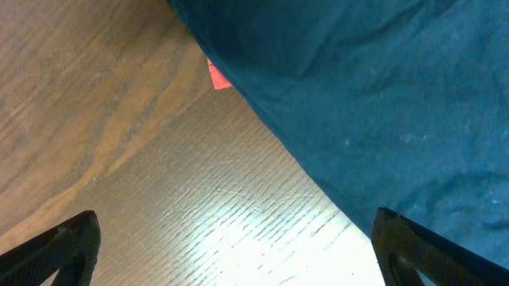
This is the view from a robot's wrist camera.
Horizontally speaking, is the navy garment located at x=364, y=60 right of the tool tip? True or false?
true

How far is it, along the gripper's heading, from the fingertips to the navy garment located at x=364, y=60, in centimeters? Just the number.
13.4

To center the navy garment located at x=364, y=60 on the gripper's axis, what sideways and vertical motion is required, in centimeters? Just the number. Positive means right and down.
(9.5, -3.5)

